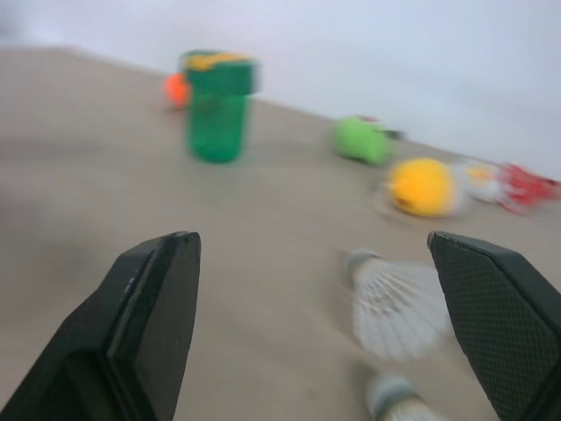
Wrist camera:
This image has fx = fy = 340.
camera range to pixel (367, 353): 20.1 centimetres
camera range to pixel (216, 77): 32.9 centimetres
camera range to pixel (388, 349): 19.3 centimetres
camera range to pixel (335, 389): 17.9 centimetres
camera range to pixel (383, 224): 32.3 centimetres
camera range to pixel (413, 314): 19.9 centimetres
